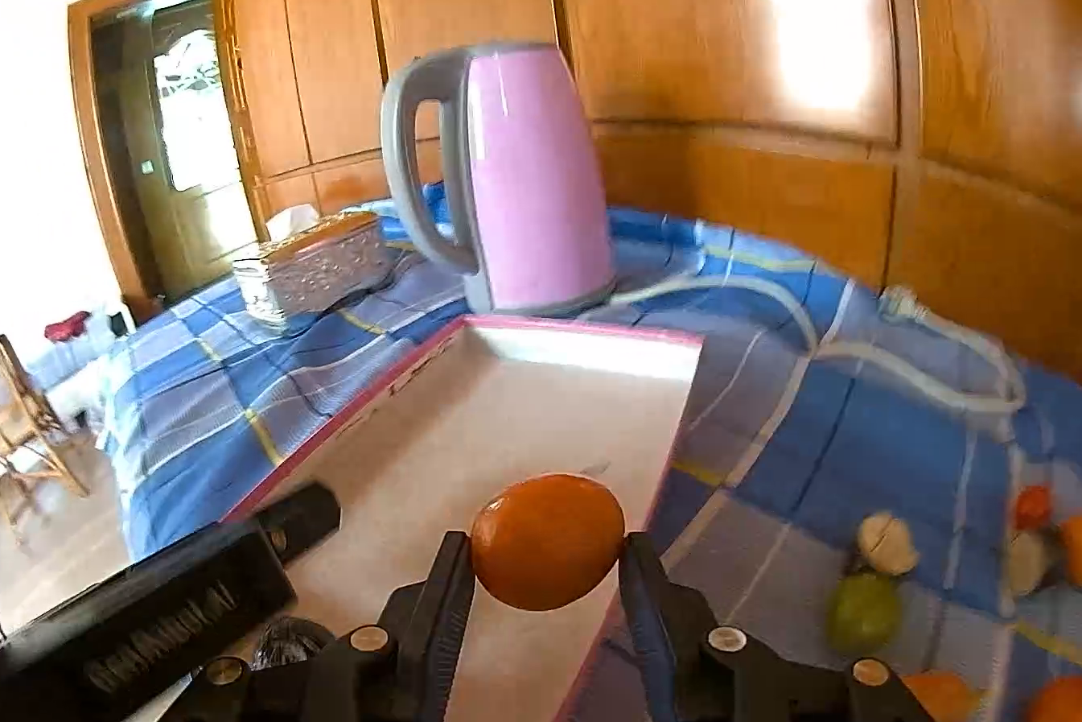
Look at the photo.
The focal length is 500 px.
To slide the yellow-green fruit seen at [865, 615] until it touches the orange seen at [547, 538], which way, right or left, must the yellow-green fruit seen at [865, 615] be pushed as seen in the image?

left

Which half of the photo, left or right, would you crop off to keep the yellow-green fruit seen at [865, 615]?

left

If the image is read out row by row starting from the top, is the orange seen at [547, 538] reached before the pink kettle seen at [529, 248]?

no

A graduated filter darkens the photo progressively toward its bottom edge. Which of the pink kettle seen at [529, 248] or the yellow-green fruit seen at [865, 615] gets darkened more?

the yellow-green fruit

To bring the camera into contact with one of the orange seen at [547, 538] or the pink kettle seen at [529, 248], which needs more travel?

the pink kettle

